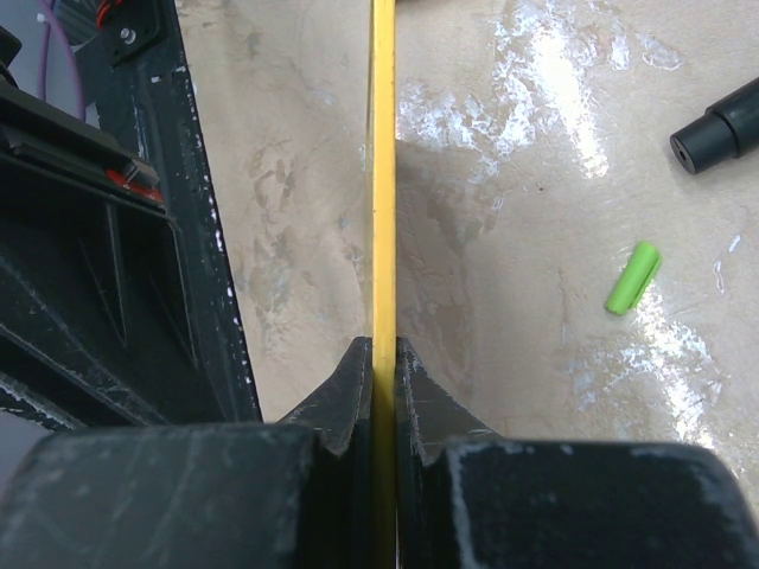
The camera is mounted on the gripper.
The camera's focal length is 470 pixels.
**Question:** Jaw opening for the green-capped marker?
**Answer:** 0.6 inches

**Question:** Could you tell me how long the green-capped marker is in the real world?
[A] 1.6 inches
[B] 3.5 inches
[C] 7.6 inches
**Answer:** [A]

